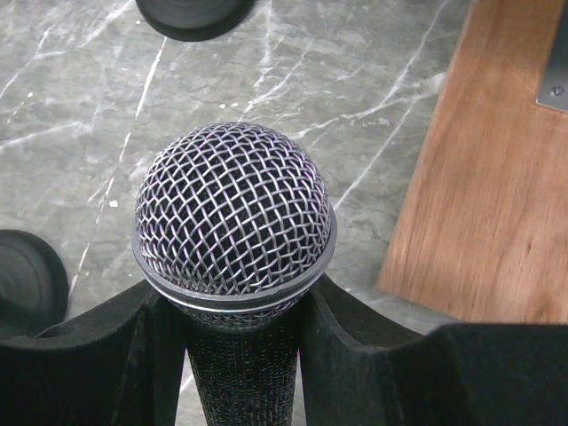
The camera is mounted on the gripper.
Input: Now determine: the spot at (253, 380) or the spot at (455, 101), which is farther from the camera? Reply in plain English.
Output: My answer is the spot at (455, 101).
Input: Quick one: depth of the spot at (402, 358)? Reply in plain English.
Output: Its depth is about 4.4cm.
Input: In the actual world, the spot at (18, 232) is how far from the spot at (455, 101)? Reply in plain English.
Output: About 36.5cm.
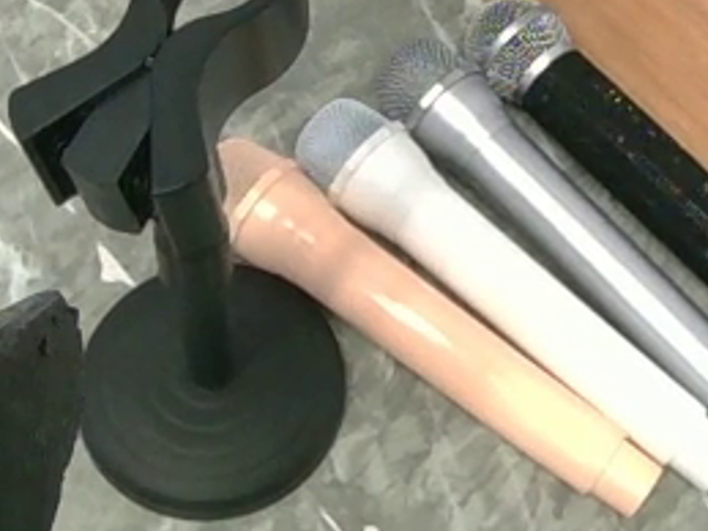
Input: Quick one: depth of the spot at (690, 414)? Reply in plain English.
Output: Its depth is about 48.9cm.
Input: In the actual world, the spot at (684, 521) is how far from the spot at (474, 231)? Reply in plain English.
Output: About 15.1cm.
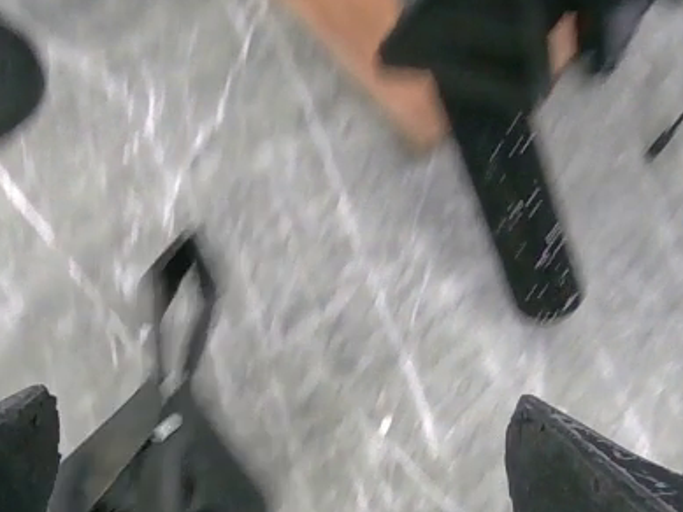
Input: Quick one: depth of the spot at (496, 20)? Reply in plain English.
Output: Its depth is about 28.3cm.
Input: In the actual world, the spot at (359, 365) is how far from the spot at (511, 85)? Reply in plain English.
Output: About 19.6cm.
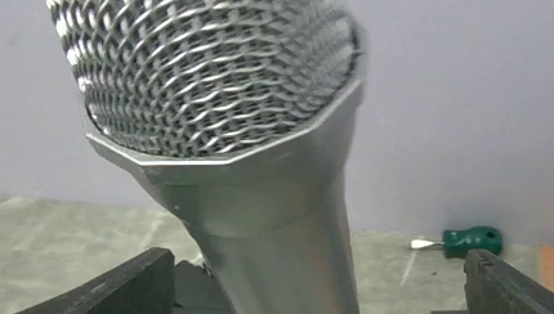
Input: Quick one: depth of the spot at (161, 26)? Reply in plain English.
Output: Its depth is about 7.6cm.
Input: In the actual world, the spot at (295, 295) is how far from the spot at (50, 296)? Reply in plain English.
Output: About 50.5cm.
